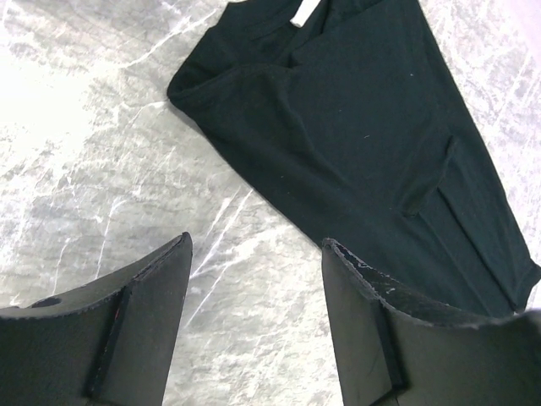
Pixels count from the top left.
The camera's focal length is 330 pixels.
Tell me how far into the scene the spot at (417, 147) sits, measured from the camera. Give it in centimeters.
38.8 cm.
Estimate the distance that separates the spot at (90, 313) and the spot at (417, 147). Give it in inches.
15.5 in.
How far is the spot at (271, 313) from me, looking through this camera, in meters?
0.306 m.
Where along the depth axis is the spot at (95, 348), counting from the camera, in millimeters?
69 mm.
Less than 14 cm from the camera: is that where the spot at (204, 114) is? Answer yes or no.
No.
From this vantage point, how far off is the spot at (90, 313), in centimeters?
6.7 cm.
